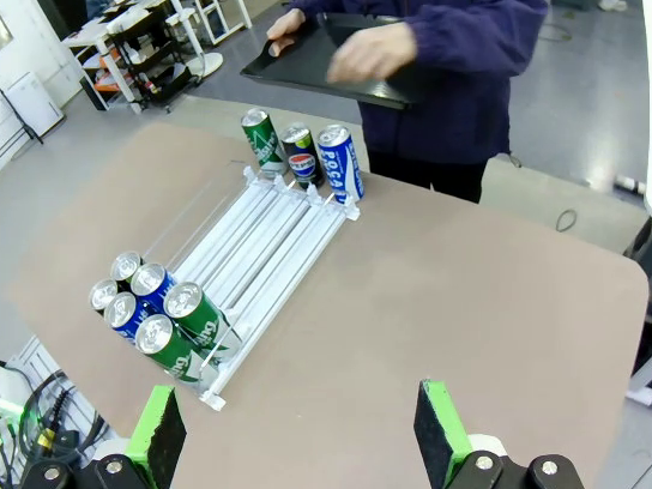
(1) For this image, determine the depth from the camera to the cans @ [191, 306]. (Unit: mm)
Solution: Depth: 489 millimeters.
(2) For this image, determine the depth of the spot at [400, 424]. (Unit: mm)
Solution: Depth: 490 millimeters.
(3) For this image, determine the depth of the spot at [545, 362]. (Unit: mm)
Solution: Depth: 491 millimeters.
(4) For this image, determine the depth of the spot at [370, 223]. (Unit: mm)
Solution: Depth: 690 millimeters.
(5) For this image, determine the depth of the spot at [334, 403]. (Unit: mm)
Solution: Depth: 526 millimeters.
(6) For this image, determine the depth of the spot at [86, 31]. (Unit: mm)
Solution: Depth: 2606 millimeters.
